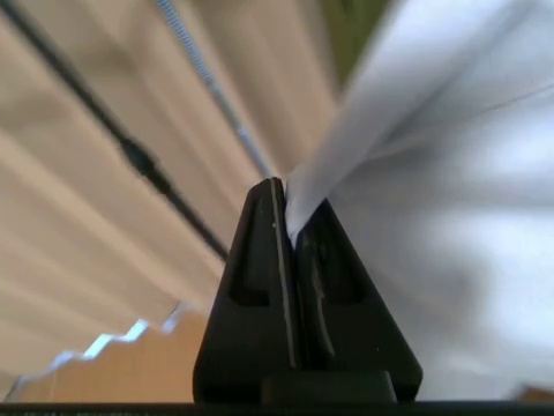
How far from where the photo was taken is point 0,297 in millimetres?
994

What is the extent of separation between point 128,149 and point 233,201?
1.659 ft

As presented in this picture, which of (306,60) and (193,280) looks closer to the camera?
(306,60)

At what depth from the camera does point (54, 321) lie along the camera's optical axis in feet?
3.81

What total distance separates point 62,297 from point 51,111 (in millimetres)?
653

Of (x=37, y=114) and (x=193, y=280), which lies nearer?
(x=37, y=114)

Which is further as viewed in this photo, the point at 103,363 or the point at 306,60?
the point at 103,363

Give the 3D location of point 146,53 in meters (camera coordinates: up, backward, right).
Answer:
(0.268, -0.636, -0.228)

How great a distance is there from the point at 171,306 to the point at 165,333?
106 mm

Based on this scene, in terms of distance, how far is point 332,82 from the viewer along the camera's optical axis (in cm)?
74.5

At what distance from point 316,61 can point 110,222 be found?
1.975 feet

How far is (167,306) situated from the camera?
125.8 centimetres

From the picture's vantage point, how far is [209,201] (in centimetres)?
91.5

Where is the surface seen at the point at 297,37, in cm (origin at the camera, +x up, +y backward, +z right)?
(30.4, -66.8, 3.6)

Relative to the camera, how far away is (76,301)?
1.11 metres

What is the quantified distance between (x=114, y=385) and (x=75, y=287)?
0.44 meters

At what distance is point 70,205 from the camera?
0.82m

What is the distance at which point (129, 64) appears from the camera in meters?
0.65

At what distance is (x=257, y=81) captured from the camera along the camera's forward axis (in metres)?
0.73

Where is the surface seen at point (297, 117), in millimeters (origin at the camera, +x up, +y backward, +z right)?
(195, -809, 43)

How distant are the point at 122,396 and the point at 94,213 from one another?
732 millimetres
